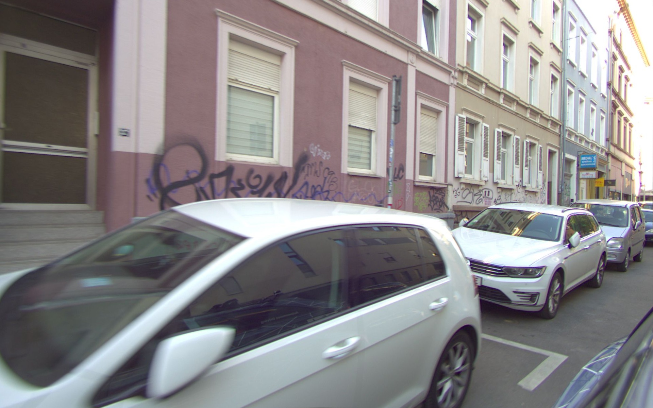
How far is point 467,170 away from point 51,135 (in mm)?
11014

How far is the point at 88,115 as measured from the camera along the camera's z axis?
17.2 ft

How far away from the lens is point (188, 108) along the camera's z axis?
4.95 metres

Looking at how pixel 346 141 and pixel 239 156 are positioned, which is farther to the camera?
pixel 346 141

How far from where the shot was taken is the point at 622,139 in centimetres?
2692

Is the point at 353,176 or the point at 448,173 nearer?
the point at 353,176

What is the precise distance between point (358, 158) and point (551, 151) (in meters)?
13.6

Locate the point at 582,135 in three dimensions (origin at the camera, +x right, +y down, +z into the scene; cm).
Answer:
(1444, -343, 1870)

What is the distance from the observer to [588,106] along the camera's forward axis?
19.4 m

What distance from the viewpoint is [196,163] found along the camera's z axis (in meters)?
5.02

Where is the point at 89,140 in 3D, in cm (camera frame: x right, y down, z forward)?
(-367, -91, 533)

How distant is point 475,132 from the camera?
11171 mm

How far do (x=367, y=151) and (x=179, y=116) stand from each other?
4.34m

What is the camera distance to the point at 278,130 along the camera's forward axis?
6190 mm

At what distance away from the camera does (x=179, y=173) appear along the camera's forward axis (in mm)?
4859

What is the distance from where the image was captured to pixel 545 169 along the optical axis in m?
15.0

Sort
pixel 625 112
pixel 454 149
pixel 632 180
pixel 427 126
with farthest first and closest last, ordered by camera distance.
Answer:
pixel 632 180, pixel 625 112, pixel 454 149, pixel 427 126

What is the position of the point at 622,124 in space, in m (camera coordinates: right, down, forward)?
(23.87, -5.81, 26.84)

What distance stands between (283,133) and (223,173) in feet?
4.52

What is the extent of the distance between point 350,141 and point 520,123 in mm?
9093

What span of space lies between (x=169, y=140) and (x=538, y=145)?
593 inches

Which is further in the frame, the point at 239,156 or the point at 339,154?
the point at 339,154

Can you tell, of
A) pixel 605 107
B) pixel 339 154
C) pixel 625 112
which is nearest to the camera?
pixel 339 154
